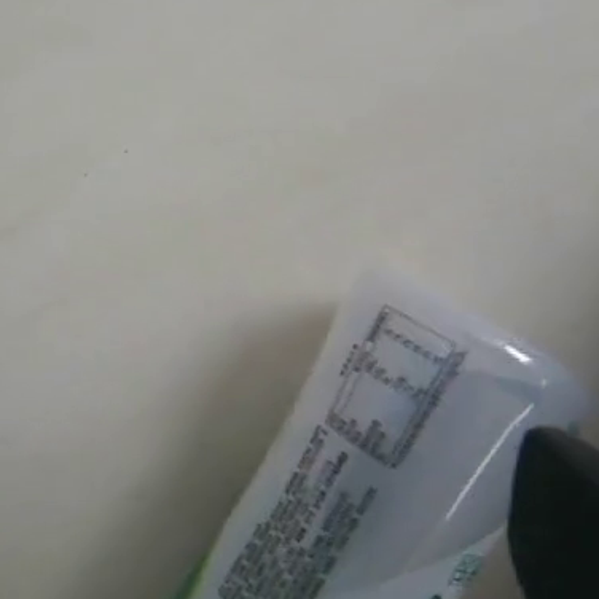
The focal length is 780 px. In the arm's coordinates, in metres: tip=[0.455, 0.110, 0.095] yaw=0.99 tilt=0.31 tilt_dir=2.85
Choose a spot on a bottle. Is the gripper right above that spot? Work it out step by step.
Bottle: pixel (383, 502)
Going straight down, the gripper lands at: (253, 347)
Gap right in the picture ~ 0.033 m
Gap up in the picture ~ -0.024 m
Picture right, in the arm's axes = (cos(yaw), sin(yaw)) = (cos(0.99), sin(0.99)) = (0.549, 0.836)
Picture up, in the arm's axes = (-sin(yaw), cos(yaw)) = (-0.836, 0.549)
Move = gap right * picture right + gap up * picture up = 0.033 * (0.549, 0.836) + (-0.024) * (-0.836, 0.549) = (0.038, 0.014) m
Goal = tip + move = (0.455, 0.110) + (0.038, 0.014) = (0.493, 0.124) m
Length of the move = sqrt(0.038**2 + 0.014**2) = 0.040 m
Lined up (within 0.02 m)? 0.040 >= 0.02, so no
